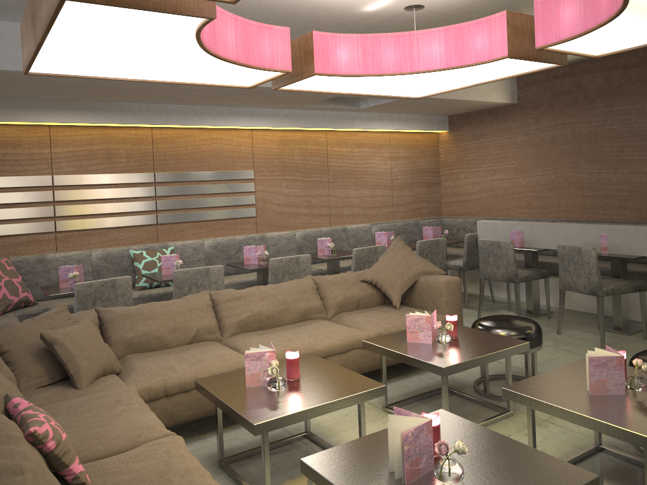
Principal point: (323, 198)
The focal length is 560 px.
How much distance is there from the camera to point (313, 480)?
5.90 ft

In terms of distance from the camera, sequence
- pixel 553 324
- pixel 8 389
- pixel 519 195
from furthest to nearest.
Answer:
pixel 519 195, pixel 553 324, pixel 8 389

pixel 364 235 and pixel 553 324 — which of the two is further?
pixel 364 235

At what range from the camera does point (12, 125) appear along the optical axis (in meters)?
4.80

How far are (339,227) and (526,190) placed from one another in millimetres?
2194

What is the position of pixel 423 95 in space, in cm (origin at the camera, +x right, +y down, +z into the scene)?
(68, -70, 380)

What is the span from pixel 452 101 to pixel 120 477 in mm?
5146

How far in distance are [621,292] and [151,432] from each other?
364cm

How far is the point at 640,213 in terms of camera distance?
5363mm

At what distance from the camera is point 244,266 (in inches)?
193

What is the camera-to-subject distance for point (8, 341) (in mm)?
2738

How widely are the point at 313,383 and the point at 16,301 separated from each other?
293cm

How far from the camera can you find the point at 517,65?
2928 millimetres

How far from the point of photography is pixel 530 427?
2.39 meters

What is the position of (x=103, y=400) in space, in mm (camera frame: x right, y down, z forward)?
(-995, 911, 2525)

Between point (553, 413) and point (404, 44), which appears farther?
point (404, 44)

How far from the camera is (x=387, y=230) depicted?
269 inches

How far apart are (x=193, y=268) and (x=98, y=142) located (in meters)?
1.85

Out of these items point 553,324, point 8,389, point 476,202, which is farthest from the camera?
point 476,202

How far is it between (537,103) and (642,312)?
8.88 ft

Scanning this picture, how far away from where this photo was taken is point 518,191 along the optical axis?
6.52m

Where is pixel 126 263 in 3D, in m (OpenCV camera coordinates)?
(-1.81, 0.60, 5.13)

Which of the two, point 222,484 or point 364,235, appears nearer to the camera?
point 222,484
